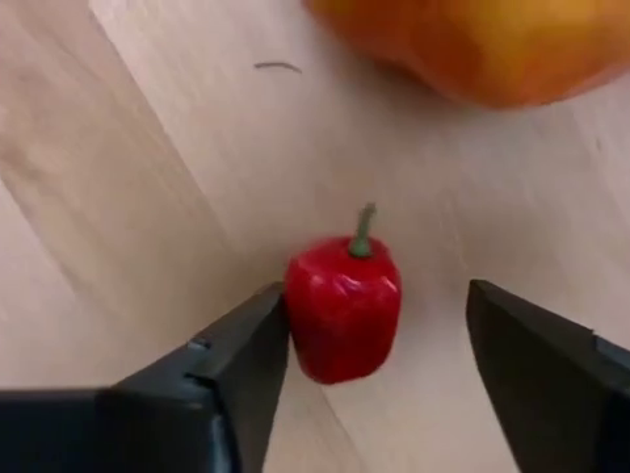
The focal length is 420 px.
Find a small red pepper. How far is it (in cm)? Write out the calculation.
Position in the image: (344, 319)
Opposite edges: (328, 239), (365, 376)
Apparent size = √((365 − 328)² + (376 − 239)²) = 142 px
True size ≈ 3.3 cm
Distance = focal length × true size ÷ apparent size = 420 × 3.3 ÷ 142 = 9.8 cm
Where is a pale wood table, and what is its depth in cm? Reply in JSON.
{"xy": [71, 197], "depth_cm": 11.5}
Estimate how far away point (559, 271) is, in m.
0.108
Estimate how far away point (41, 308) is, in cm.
12.0
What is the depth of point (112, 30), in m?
0.108
